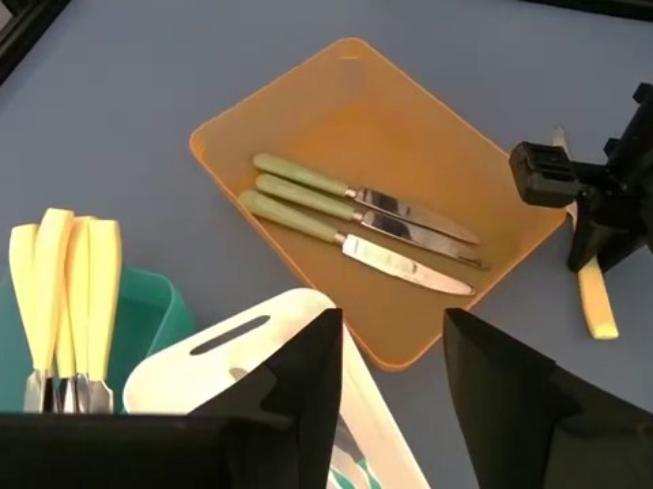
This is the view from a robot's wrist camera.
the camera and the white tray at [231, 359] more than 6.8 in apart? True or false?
True.
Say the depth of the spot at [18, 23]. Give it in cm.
The depth is 52.2 cm.
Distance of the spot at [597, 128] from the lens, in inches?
Around 16.7 in.
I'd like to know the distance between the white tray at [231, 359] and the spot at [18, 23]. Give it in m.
roughly 0.490 m
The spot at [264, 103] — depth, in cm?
Looks like 39.4 cm.
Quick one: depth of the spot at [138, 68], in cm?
Looks like 50.0 cm.
